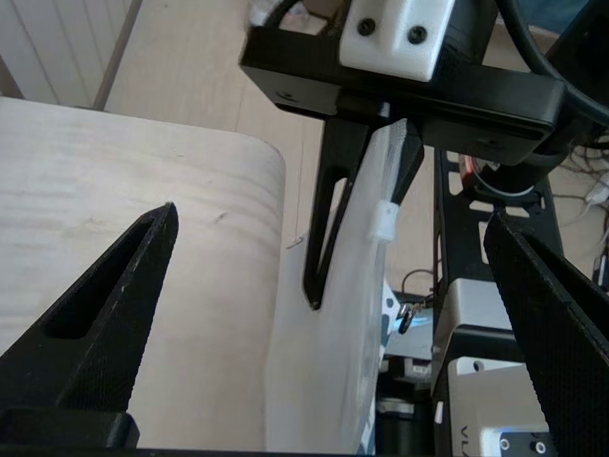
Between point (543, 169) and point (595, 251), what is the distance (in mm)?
1110

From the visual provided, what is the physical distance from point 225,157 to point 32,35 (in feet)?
2.377

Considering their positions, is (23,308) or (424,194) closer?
(23,308)

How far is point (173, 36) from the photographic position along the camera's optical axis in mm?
1340

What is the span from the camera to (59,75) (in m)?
0.883

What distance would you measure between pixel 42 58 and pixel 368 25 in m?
0.903

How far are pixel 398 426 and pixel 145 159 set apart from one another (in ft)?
2.300

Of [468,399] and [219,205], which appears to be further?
[468,399]

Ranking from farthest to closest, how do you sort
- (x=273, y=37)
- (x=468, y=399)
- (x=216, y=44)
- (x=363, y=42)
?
(x=216, y=44) → (x=468, y=399) → (x=273, y=37) → (x=363, y=42)

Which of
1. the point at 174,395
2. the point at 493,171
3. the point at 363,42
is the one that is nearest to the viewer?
the point at 363,42

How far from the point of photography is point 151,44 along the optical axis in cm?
130.7

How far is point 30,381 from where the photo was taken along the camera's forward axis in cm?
6.4

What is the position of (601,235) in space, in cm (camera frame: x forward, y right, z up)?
(136.5, 98.4, -2.5)

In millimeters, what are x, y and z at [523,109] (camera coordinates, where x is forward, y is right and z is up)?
(140, 74, 40)

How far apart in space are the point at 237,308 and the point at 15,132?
0.597 feet

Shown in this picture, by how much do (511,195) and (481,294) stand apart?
5.50 inches

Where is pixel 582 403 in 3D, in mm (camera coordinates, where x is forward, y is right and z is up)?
(77, 52, -33)

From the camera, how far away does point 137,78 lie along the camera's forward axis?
1.244 metres

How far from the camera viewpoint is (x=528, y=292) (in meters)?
0.097

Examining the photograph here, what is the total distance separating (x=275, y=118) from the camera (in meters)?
1.301

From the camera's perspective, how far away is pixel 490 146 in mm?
162

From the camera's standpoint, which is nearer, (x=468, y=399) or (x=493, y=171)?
(x=468, y=399)

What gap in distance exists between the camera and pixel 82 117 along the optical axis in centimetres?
27.4
